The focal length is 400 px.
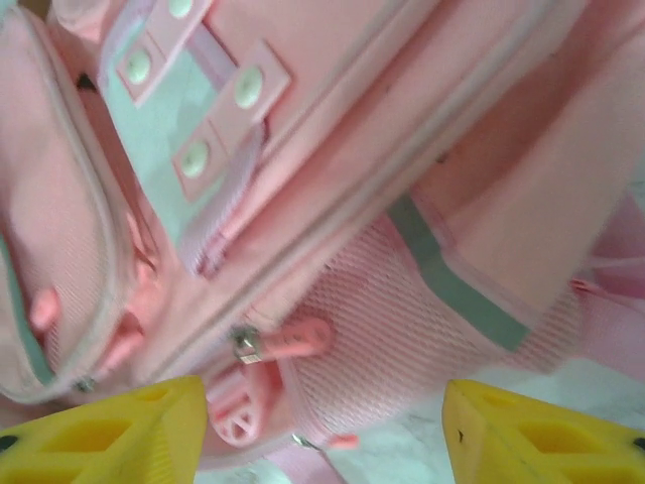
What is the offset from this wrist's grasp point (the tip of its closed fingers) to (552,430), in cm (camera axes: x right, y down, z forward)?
(4.1, -0.3, -2.2)

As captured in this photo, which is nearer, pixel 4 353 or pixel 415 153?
pixel 415 153

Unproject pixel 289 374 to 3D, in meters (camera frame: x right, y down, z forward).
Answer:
(-0.012, 0.048, 0.148)

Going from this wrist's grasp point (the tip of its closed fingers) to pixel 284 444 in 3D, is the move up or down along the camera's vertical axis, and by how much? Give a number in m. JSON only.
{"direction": "down", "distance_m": 0.045}

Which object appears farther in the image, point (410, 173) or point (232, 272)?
point (232, 272)

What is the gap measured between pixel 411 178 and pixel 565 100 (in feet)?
0.169

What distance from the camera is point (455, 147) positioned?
0.134 m

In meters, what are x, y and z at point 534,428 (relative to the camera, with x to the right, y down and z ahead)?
(0.038, 0.033, 0.070)

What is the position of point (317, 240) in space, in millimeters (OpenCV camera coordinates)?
(-1, -2, 134)

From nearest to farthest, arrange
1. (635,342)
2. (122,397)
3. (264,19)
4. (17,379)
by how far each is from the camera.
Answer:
(122,397)
(264,19)
(635,342)
(17,379)

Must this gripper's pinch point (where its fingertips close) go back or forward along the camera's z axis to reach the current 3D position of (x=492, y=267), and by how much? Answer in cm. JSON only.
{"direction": "forward", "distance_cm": 2.3}

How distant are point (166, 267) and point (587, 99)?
159 millimetres

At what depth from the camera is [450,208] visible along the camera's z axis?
13.2 centimetres

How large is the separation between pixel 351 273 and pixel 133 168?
0.338ft

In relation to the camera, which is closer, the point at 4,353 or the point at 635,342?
the point at 635,342

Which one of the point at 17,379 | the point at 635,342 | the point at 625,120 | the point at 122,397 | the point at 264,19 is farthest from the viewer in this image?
the point at 17,379

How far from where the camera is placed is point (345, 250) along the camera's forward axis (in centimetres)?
14.2

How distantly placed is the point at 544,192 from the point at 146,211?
0.152m

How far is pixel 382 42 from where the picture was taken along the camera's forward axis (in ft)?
0.378

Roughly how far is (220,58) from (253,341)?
0.346 ft

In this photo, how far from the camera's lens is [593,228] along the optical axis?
0.109 m

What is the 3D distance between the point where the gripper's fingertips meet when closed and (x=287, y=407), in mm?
69

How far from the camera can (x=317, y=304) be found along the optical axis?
0.485 feet

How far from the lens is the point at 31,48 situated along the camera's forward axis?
0.204 m

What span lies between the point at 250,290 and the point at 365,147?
66 mm

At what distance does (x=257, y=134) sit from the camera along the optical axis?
0.130 metres

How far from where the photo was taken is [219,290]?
0.152 m
